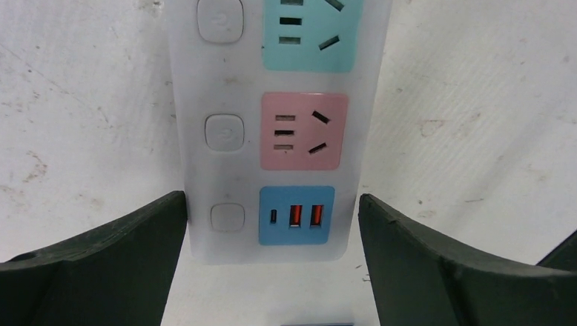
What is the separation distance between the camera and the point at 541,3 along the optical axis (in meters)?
0.14

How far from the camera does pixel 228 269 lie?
20.4 centimetres

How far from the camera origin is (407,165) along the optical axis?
0.18 metres

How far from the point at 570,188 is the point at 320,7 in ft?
0.66

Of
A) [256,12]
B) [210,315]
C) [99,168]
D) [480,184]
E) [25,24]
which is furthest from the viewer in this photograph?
[210,315]

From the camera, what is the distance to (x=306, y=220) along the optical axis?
0.471 feet

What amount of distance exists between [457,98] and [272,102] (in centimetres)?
10.2

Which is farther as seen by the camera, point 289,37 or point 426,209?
point 426,209

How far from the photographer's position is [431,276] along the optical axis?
77mm

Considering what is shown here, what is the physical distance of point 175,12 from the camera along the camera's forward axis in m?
0.10

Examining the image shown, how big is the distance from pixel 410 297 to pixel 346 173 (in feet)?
0.19

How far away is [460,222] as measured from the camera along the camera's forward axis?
0.671ft

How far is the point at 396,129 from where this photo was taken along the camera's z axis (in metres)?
0.17

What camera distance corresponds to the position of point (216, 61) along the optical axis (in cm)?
11.1

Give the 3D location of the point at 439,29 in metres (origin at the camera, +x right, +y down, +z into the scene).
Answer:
(0.069, -0.061, 0.146)

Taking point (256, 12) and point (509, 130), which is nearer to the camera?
point (256, 12)

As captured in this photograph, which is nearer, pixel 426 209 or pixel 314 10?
pixel 314 10

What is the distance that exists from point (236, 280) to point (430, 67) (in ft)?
0.56

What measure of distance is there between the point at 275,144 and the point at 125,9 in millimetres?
83

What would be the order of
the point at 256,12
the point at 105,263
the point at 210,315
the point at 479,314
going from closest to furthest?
the point at 479,314
the point at 105,263
the point at 256,12
the point at 210,315

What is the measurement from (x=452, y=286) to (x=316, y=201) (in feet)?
0.25

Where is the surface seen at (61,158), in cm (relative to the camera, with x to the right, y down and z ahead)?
(-11.3, -0.2, 15.6)

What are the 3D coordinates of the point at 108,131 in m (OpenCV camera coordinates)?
(-0.087, -0.015, 0.152)
